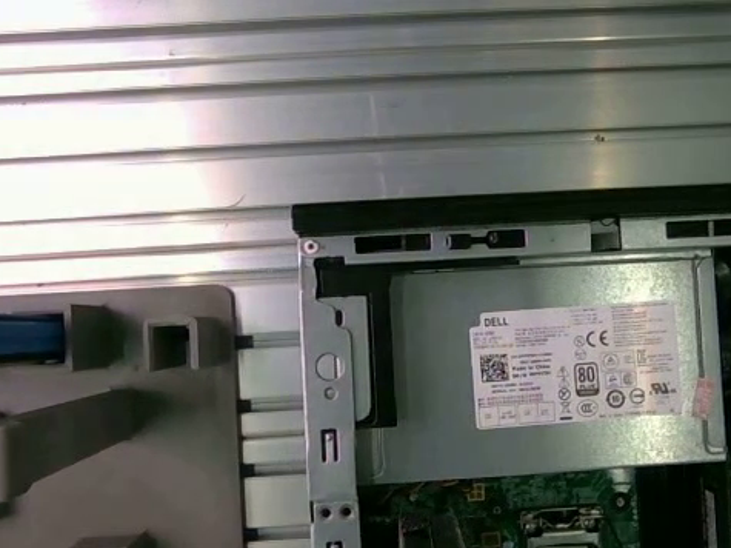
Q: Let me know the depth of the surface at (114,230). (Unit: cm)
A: 38.9 centimetres
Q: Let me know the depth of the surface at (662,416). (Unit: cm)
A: 21.7 centimetres
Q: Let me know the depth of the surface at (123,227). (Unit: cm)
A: 38.9 centimetres
